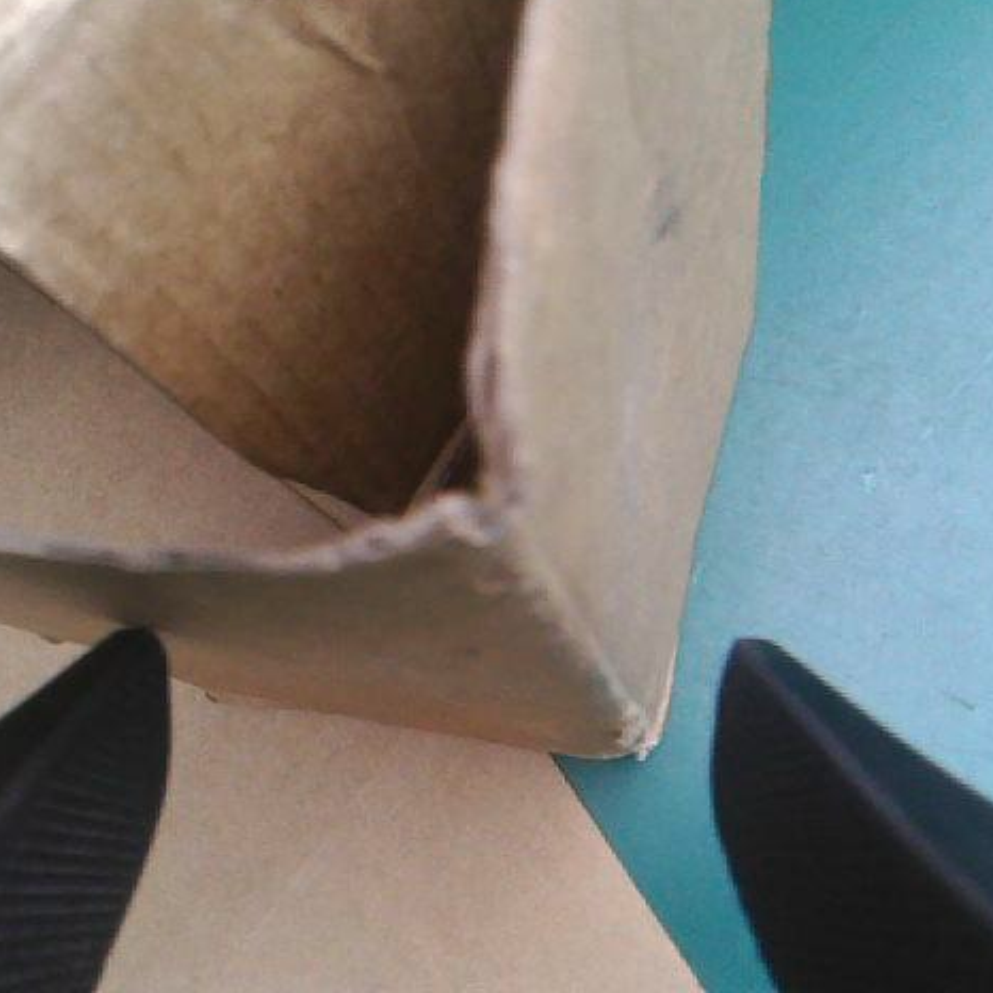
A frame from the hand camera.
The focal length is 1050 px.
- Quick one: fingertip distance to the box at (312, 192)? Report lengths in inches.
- 2.4 in.
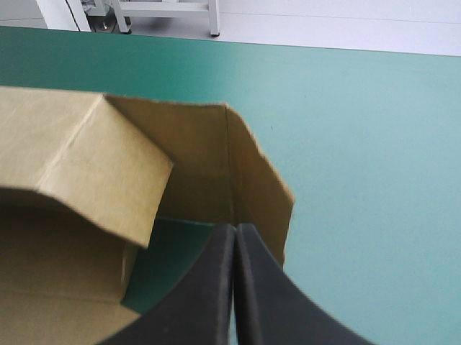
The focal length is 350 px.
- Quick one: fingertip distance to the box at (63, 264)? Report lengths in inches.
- 12.7 in.
